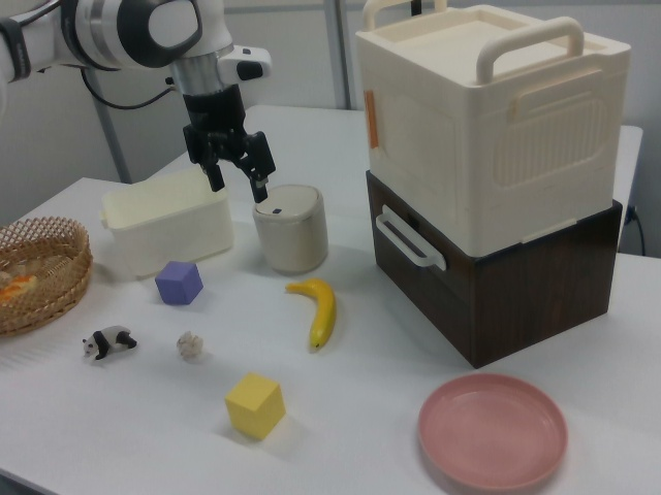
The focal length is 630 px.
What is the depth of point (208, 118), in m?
0.823
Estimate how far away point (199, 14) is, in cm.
75.0
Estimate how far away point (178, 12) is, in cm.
70.4
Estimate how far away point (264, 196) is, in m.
0.887
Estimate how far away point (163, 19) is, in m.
0.692
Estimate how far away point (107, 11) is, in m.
0.677
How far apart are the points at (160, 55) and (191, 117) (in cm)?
13.8
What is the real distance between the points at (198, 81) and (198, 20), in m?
0.079
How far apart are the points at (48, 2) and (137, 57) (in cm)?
14.5
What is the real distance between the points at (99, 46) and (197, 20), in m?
0.116
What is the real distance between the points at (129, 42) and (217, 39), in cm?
13.0
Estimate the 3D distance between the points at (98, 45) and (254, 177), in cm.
25.8
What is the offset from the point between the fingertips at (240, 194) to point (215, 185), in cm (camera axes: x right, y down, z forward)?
-4.0, -1.5, 1.6
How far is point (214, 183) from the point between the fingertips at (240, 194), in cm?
4.6
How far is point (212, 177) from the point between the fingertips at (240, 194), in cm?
5.0
